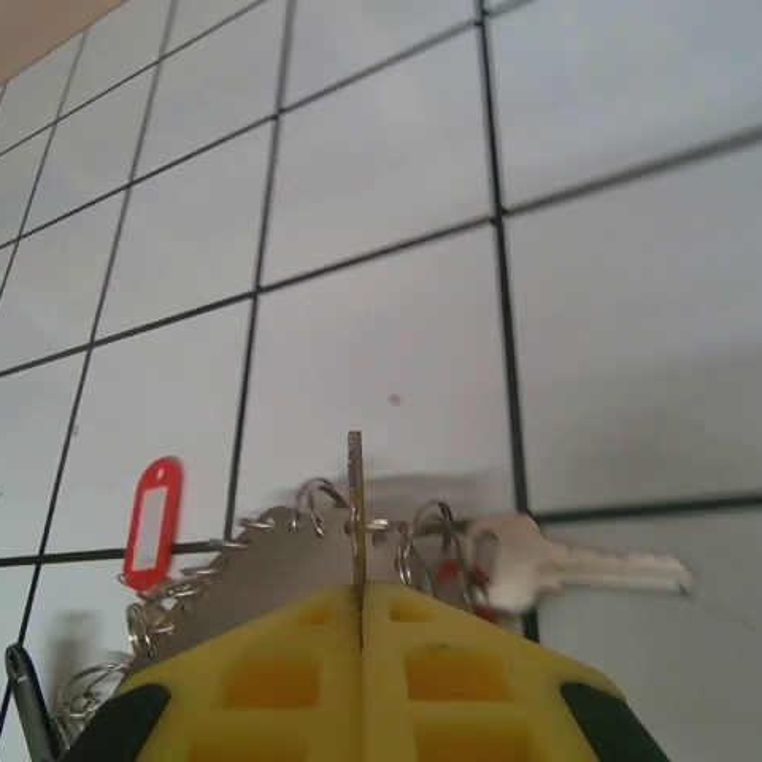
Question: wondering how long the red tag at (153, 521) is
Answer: About 1.9 inches

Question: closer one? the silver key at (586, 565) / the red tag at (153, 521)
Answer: The silver key

